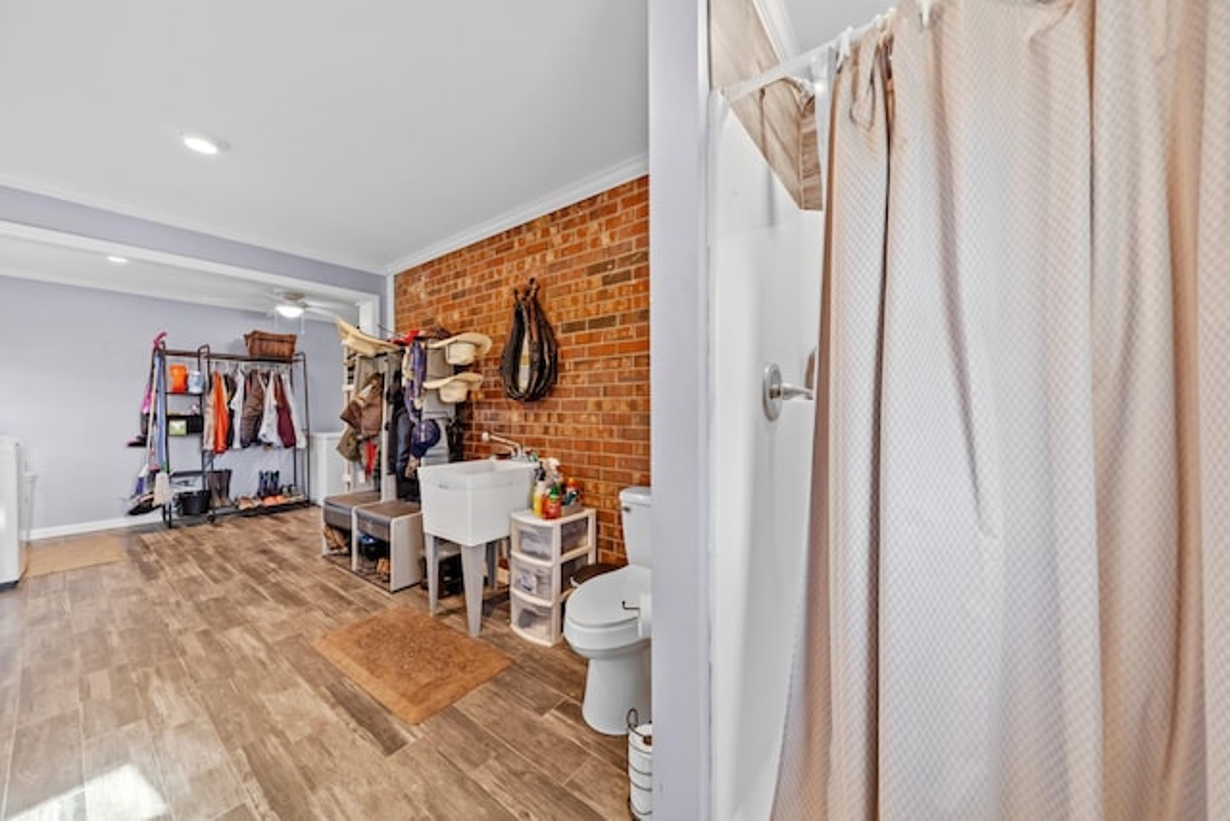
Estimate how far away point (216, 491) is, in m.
4.500
